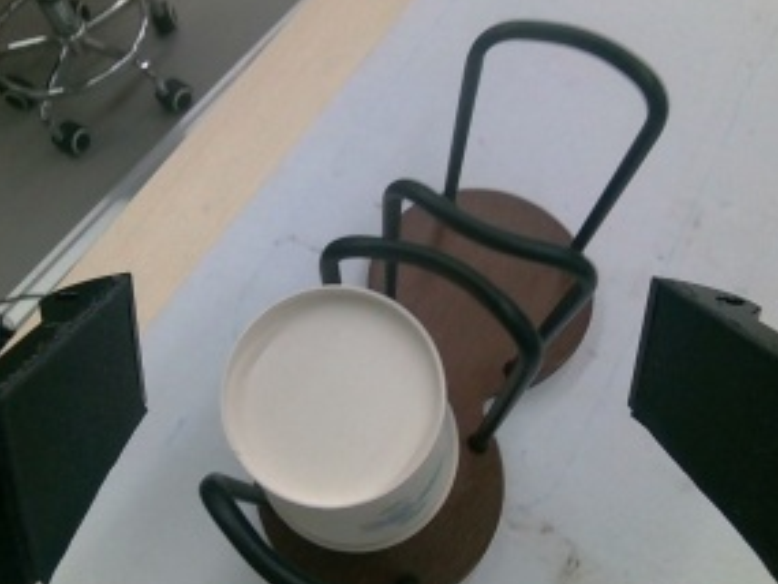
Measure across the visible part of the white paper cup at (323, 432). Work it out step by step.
Physical size ≈ 5.1 cm
Edges: (255, 478), (437, 357)
Apparent size = √((437 − 255)² + (478 − 357)²) = 219 px
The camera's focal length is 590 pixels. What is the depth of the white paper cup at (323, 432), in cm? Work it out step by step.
Distance = focal length × physical size ÷ apparent size = 590 × 5.1 ÷ 219 = 13.7 cm
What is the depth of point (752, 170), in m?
0.312
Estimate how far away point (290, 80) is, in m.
0.387
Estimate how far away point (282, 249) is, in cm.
31.6
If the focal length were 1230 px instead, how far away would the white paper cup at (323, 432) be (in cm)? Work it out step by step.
Distance = focal length × physical size ÷ apparent size = 1230 × 5.1 ÷ 219 = 28.6 cm
